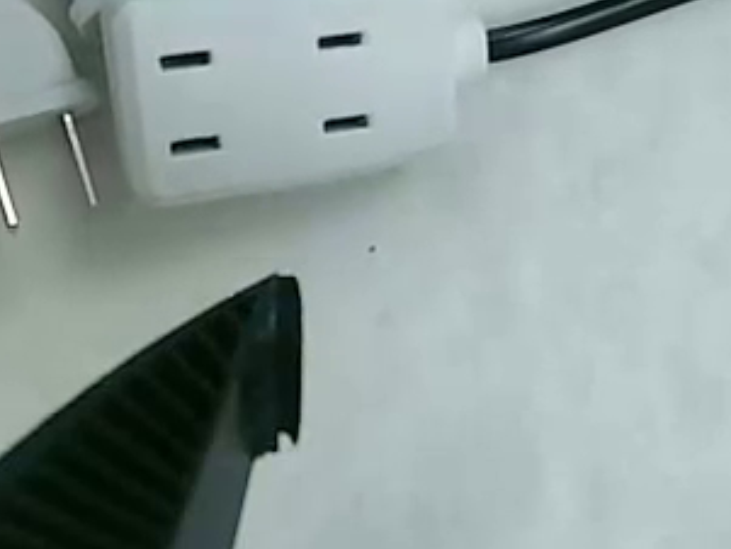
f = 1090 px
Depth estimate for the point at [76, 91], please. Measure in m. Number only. 0.178
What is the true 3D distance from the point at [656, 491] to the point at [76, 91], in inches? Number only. 4.6
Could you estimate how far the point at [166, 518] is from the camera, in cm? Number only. 9.4
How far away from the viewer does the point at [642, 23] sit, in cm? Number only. 18.0
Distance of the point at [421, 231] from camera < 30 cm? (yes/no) yes
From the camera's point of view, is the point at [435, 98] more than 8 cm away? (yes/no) yes
